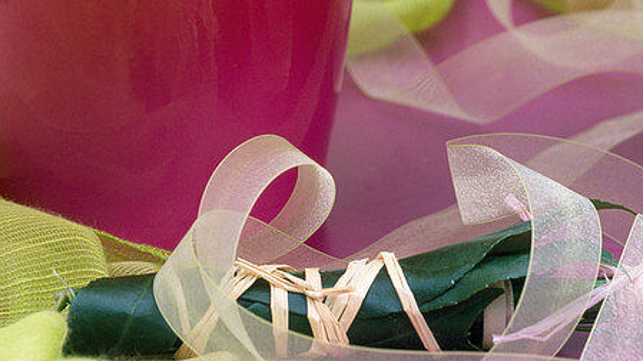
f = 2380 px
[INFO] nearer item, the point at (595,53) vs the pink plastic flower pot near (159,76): the pink plastic flower pot near (159,76)
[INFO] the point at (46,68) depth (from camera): 25.2 inches
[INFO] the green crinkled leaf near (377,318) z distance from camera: 23.7 inches
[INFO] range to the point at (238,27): 25.3 inches
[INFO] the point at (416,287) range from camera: 23.8 inches
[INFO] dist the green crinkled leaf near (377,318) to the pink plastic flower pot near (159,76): 3.6 inches
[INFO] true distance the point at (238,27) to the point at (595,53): 7.3 inches
